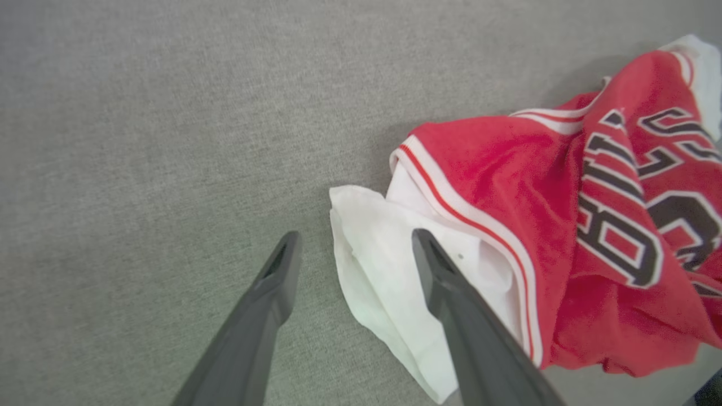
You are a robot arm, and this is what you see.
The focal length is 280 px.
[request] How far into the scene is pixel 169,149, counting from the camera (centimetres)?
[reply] Close to 16 centimetres.
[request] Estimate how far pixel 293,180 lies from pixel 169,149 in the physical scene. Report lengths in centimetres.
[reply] ~7 centimetres
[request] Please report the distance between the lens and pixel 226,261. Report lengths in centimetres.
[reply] Around 16 centimetres.
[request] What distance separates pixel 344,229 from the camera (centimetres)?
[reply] Pixel 344,229 sits about 16 centimetres away.
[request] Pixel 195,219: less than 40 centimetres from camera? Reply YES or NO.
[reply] YES
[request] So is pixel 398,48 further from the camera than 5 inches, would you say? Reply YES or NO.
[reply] YES
